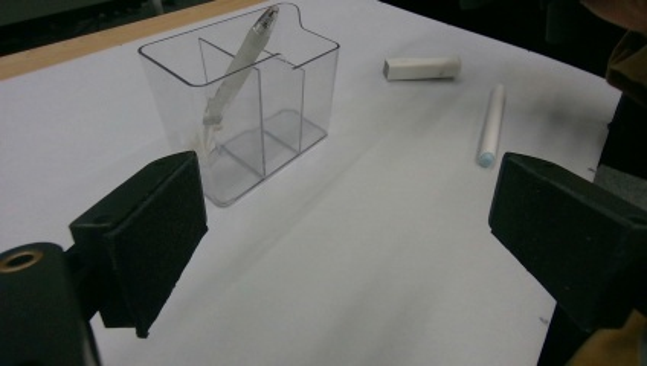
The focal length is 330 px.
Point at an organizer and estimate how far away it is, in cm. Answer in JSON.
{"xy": [276, 115], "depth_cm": 23.5}
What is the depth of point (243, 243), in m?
0.228
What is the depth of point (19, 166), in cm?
25.9
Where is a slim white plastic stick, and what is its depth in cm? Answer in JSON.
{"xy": [489, 148], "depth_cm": 30.1}
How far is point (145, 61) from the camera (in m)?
0.193
